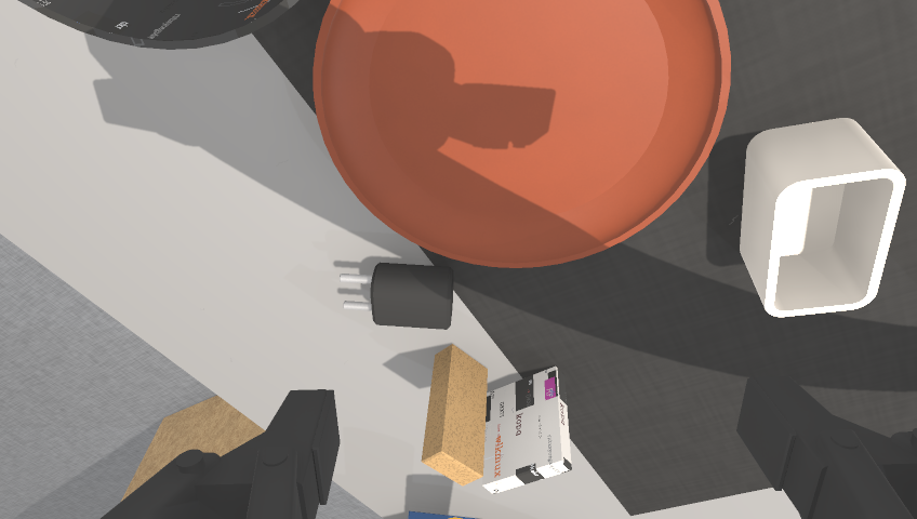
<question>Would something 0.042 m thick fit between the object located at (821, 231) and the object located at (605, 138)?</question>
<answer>No</answer>
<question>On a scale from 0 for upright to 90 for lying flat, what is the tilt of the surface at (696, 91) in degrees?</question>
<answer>61 deg</answer>
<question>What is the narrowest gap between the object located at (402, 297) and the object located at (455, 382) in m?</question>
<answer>0.030 m</answer>
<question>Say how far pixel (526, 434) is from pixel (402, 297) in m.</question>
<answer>0.106 m</answer>
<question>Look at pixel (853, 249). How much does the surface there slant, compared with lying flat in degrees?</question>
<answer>90 deg</answer>
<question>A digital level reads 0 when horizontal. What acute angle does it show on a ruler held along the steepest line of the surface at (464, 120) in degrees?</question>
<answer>0 deg</answer>
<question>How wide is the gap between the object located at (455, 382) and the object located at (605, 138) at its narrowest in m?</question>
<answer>0.073 m</answer>
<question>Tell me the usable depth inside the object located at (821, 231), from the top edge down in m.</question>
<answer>0.035 m</answer>
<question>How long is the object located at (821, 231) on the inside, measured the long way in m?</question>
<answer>0.063 m</answer>
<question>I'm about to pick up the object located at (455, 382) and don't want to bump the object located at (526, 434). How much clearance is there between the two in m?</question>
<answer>0.016 m</answer>
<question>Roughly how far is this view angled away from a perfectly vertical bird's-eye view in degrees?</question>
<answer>40 deg</answer>
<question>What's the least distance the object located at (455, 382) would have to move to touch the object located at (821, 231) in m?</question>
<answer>0.151 m</answer>
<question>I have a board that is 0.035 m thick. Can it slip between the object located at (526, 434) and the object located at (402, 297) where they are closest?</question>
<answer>Yes</answer>
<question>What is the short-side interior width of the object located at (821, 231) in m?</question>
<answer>0.036 m</answer>
